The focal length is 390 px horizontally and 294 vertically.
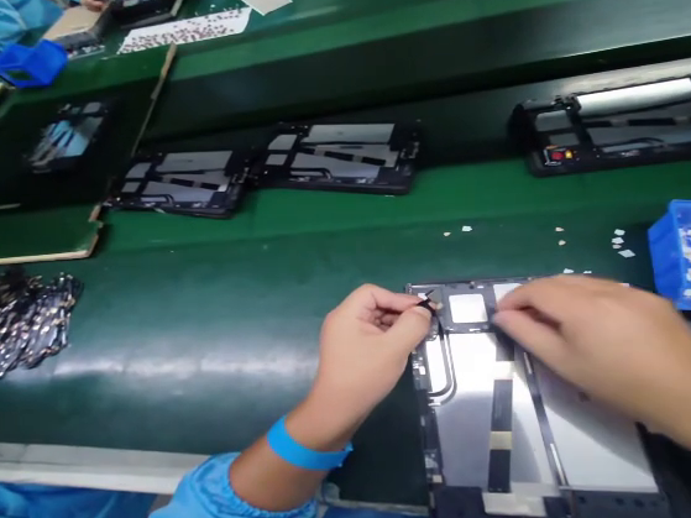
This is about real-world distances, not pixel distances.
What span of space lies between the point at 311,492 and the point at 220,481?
7.2 centimetres

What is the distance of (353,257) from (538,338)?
27.9 centimetres

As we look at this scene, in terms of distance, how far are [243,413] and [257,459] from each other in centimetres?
14.7

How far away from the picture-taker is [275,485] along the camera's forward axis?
285mm

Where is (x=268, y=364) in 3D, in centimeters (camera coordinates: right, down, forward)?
(-8.9, 16.1, 44.8)

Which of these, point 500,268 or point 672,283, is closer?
point 672,283

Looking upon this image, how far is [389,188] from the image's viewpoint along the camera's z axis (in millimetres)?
527

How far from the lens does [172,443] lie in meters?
0.44

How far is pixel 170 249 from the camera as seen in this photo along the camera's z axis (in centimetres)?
57.7

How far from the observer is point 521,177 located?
1.673 feet

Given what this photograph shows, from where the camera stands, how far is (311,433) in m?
0.28

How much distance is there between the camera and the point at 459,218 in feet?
1.63

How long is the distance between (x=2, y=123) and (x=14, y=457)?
88.8cm

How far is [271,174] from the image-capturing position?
0.58 meters

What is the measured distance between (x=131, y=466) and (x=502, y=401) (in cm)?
43.0

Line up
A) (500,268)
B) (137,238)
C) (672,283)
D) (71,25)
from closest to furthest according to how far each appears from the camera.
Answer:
(672,283) < (500,268) < (137,238) < (71,25)

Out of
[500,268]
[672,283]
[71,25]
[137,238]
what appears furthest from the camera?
[71,25]

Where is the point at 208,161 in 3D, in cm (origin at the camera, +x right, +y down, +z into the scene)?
(-22.2, -20.7, 63.2)

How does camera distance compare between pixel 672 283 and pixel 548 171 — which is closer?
pixel 672 283

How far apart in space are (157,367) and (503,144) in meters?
0.59

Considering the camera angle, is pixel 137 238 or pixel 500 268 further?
pixel 137 238

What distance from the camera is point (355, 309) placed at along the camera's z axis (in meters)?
0.30

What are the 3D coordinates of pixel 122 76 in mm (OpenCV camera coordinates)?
(-473, -508, 830)
